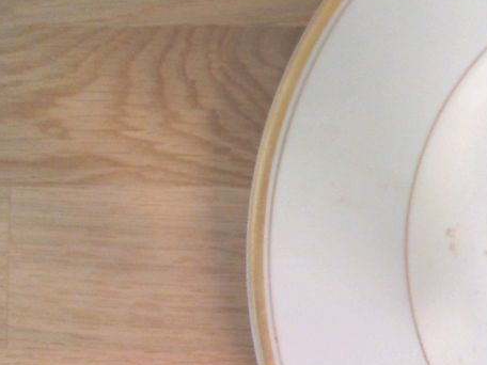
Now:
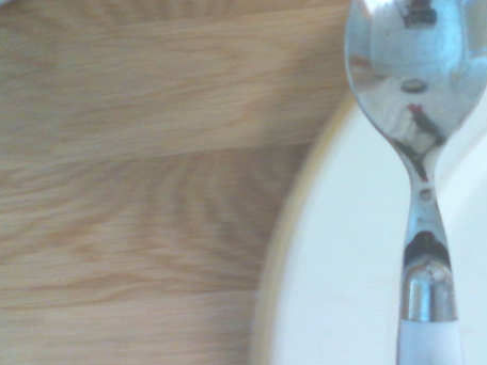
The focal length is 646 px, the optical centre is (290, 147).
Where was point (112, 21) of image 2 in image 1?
out of view
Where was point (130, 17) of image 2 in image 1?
out of view
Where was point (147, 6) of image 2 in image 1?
out of view
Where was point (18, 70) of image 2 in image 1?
out of view
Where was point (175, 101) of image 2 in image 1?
out of view
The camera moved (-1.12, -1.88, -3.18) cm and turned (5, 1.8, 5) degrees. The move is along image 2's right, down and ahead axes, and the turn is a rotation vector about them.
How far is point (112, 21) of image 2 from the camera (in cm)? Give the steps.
Match in image 1: out of view, so can't triangulate
Estimated depth ≈ 24.6 cm
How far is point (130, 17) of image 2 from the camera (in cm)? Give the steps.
Match in image 1: out of view, so can't triangulate
Estimated depth ≈ 24.6 cm
